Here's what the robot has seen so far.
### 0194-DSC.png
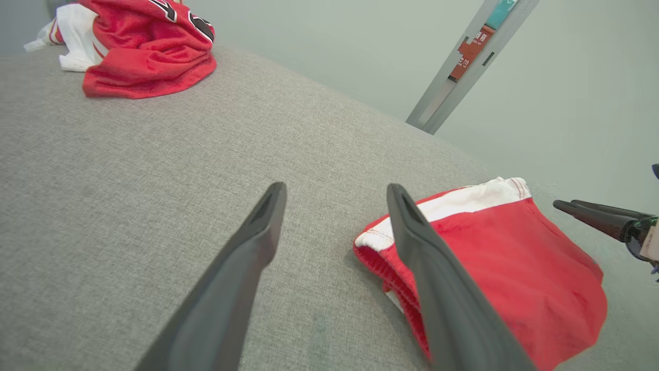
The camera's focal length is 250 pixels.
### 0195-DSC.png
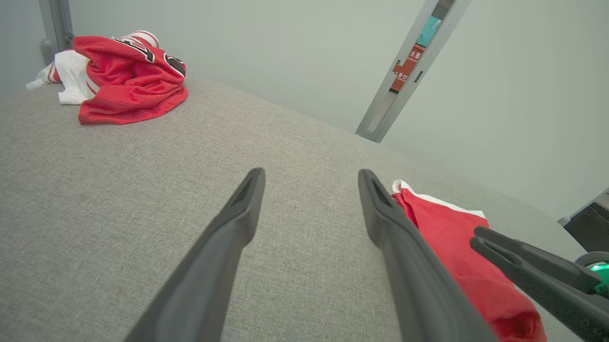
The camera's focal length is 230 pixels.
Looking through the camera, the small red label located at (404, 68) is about 67.4 cm away.
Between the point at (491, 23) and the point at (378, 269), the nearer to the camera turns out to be the point at (378, 269).
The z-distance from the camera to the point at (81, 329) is 13.8 cm.
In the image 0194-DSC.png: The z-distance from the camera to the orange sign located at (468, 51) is 60.5 cm.
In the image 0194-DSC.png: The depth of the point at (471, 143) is 75.3 cm.
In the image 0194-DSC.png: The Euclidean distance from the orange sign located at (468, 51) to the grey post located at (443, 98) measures 12.6 cm.
